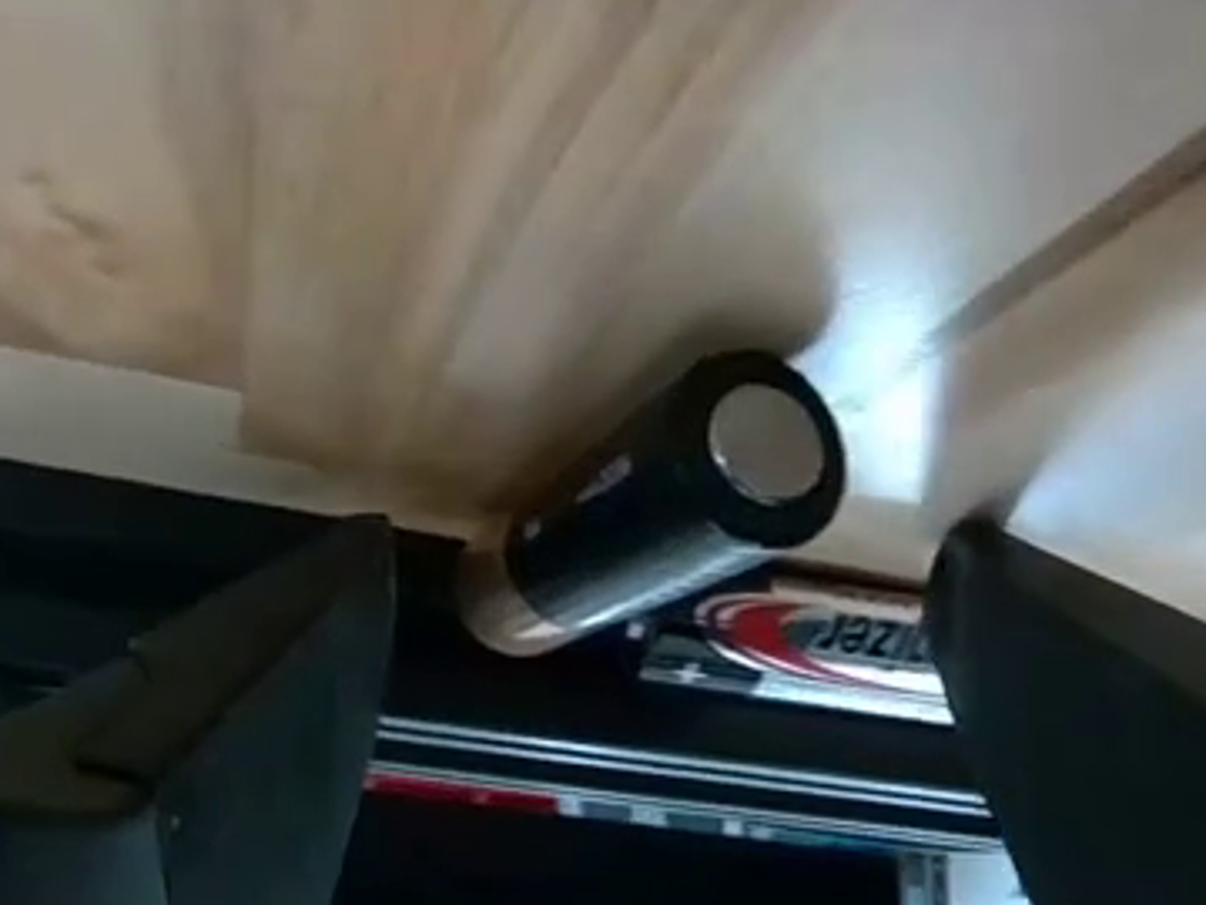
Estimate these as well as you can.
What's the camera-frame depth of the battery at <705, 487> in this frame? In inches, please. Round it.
3
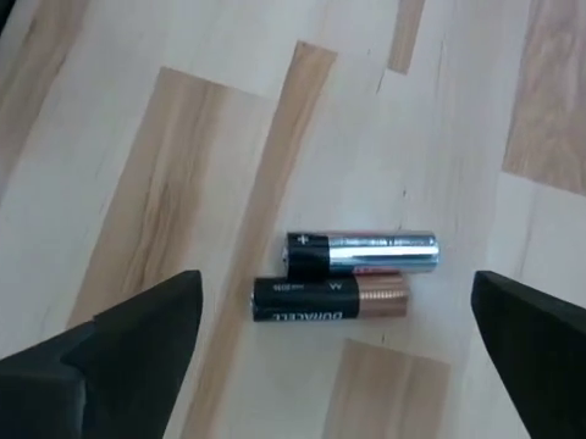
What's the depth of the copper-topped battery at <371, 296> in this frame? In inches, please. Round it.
5
